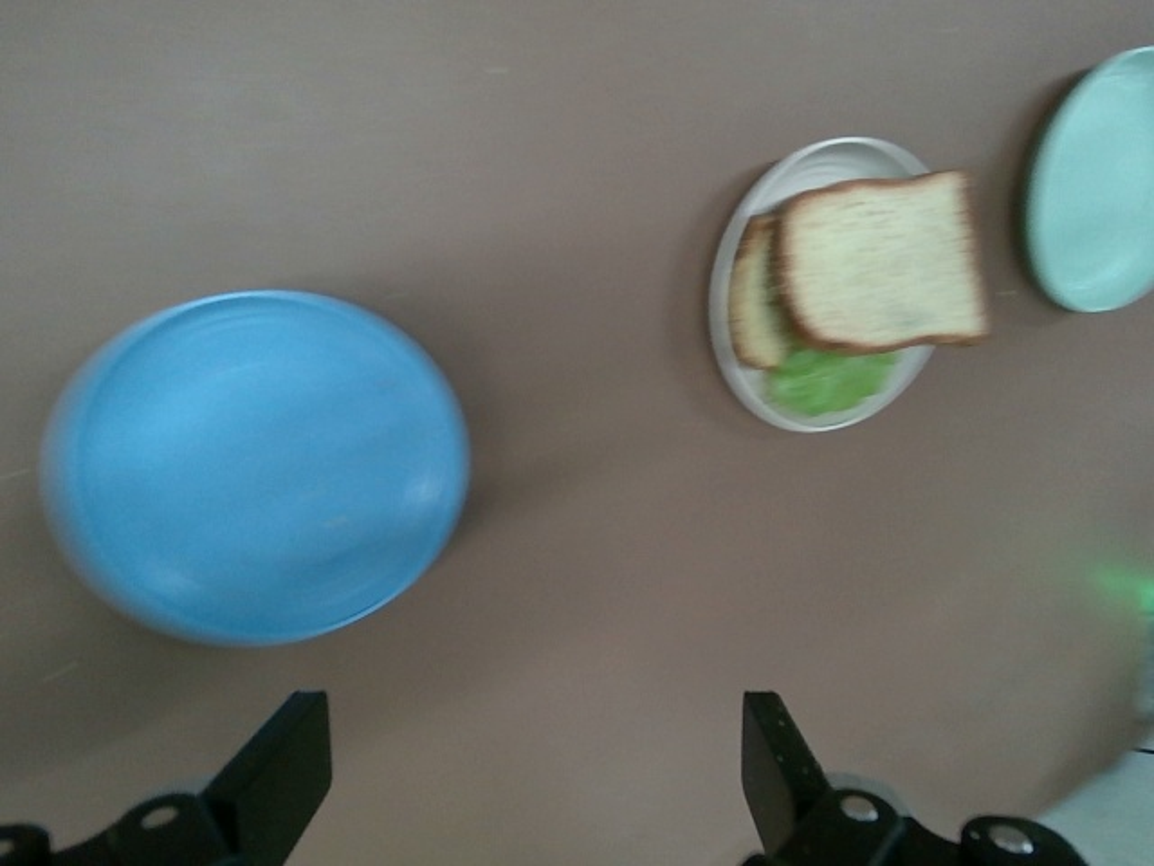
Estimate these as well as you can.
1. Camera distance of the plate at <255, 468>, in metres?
Depth: 0.388 metres.
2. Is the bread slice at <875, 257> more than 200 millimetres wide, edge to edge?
No.
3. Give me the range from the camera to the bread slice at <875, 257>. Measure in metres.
0.448 metres.
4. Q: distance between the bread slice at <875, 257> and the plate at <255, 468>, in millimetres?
Straight line: 399 millimetres.
